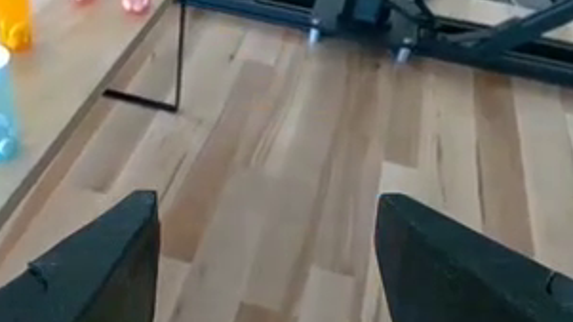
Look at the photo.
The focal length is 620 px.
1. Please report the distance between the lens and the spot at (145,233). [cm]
8.8 cm
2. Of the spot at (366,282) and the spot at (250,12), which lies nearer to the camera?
the spot at (366,282)
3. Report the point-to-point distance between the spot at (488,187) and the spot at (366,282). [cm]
17.7 cm
